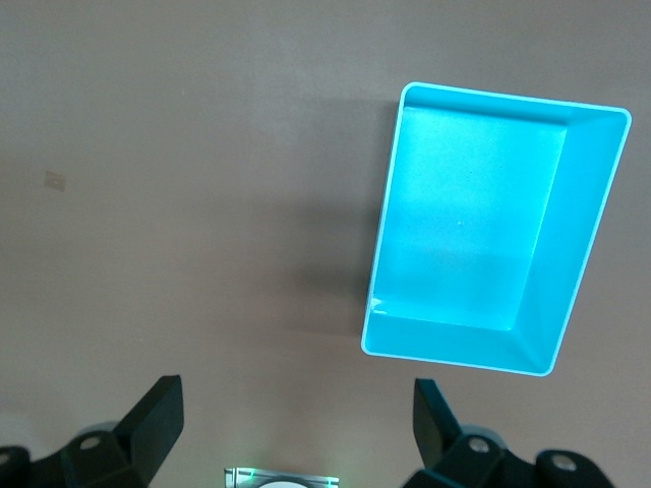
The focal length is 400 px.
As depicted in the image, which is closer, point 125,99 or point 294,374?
point 125,99

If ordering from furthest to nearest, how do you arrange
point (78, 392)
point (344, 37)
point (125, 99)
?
1. point (78, 392)
2. point (125, 99)
3. point (344, 37)

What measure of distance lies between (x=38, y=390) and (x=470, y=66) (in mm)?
822

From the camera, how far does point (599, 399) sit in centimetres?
60.2

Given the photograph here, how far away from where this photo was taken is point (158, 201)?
0.55 metres

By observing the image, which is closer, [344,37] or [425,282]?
[344,37]

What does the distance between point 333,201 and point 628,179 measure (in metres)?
0.39

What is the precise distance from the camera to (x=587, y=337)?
1.886 feet

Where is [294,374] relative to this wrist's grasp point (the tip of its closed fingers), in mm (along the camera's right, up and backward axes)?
(-42, -143, -452)

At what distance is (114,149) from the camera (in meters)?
0.53

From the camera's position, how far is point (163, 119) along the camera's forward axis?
0.52 m

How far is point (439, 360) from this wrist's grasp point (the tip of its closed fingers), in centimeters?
37.2

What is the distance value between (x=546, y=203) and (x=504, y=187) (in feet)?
0.21

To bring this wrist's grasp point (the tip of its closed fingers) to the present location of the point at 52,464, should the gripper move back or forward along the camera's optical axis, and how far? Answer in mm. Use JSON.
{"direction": "back", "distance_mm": 60}

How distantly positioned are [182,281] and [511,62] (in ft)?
1.74

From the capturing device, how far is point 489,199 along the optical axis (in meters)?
0.53

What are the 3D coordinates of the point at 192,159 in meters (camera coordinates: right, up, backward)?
(-0.183, 0.117, -0.531)

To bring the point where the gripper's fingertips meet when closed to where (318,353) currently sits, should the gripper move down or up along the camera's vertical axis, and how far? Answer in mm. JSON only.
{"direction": "down", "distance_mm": 105}

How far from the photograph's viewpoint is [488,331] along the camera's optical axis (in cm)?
57.2

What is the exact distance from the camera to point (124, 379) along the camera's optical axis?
2.082ft

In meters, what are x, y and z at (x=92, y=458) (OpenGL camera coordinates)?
(-0.061, -0.055, -0.100)

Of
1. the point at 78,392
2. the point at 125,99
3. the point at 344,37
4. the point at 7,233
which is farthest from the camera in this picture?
the point at 78,392

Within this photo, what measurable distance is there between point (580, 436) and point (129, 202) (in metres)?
0.78

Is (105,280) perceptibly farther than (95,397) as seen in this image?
No

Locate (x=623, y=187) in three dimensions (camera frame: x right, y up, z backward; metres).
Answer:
(0.389, 0.077, -0.514)

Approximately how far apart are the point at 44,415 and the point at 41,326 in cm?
17.0

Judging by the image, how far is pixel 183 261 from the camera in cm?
57.3
